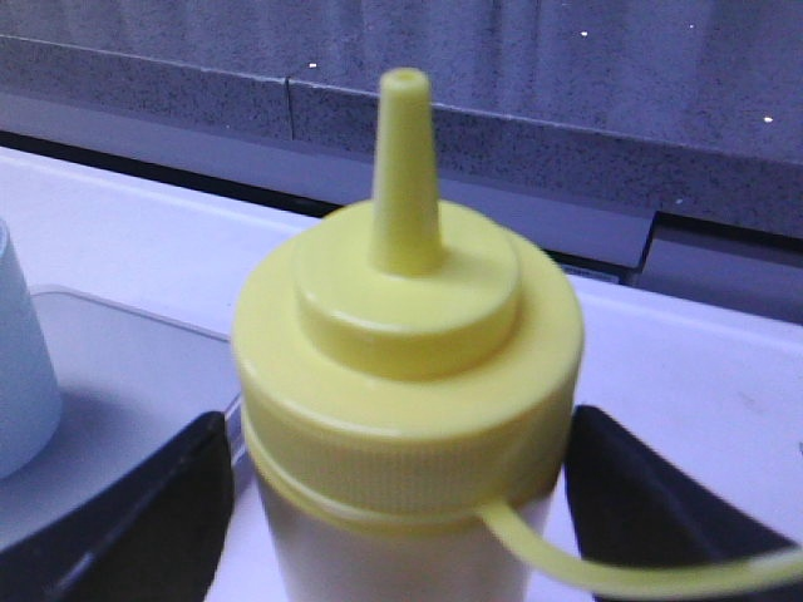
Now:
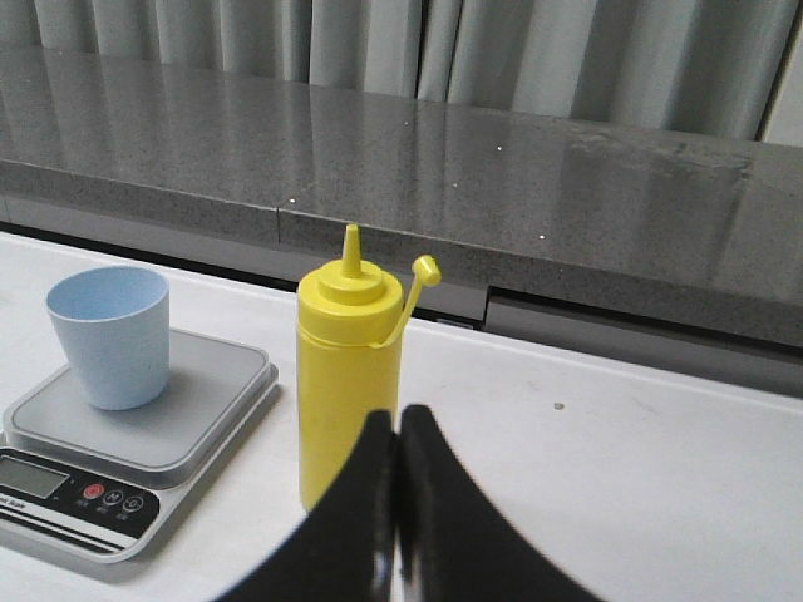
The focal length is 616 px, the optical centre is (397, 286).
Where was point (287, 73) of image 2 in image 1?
out of view
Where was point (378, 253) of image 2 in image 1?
[459, 157]
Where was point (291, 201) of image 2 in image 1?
[311, 66]
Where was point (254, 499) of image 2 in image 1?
out of view
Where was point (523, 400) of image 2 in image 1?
[741, 438]
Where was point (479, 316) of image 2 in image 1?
[632, 262]
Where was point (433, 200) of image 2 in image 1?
[552, 58]
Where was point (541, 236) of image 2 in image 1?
[766, 118]
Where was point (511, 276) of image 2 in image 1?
[712, 195]
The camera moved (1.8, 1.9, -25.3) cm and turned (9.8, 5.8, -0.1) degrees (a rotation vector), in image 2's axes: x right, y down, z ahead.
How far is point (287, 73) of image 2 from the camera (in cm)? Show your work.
Match in image 1: out of view, so can't triangulate
Depth ≈ 122.6 cm
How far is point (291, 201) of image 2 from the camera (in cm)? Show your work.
Match in image 1: (311, 66)
Lens distortion: small
Corrected for the turn = (311, 66) rotated by (-9.8, -5.8, 0.1) degrees = (252, 176)
Disparity in x = 252 - 291 = -39 px
Pixels from centre = 252 - 397 = -145 px
Depth = (focal length × move right - pixels from centre × move ahead) / disparity = (616 × 1.8 - (-145) × (-25.3)) / (-39) = (1108.8 - 3668.5) / (-39) = -2559.7 / (-39) = 65.6 cm
